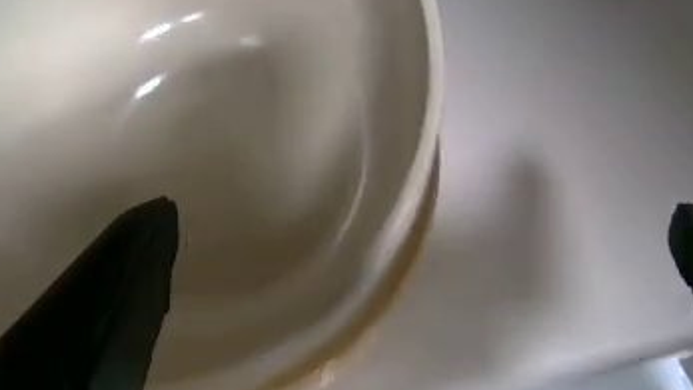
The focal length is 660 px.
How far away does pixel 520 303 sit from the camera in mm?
216

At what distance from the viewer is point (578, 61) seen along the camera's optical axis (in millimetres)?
238

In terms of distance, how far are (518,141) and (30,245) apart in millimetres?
162

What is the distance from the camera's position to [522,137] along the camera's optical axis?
0.772 ft

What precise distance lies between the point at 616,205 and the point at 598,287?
1.14 inches

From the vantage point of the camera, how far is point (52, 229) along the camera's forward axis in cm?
19.1

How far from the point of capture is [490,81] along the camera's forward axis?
0.246m

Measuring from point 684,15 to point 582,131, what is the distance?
0.056 meters

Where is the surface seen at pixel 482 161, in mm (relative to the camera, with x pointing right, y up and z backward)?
(50, 12, -237)

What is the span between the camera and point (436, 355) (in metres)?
0.220

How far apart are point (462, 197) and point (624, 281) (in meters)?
0.062

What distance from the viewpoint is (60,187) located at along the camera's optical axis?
0.192 meters

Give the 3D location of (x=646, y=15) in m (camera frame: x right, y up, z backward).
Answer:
(0.109, 0.065, -0.235)

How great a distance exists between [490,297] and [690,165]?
8.0 cm

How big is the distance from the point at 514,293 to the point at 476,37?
10.1 centimetres

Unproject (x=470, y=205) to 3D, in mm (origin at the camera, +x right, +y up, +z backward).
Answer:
(45, -4, -233)

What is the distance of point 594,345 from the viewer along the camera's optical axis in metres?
0.203

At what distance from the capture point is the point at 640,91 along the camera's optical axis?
22.6cm
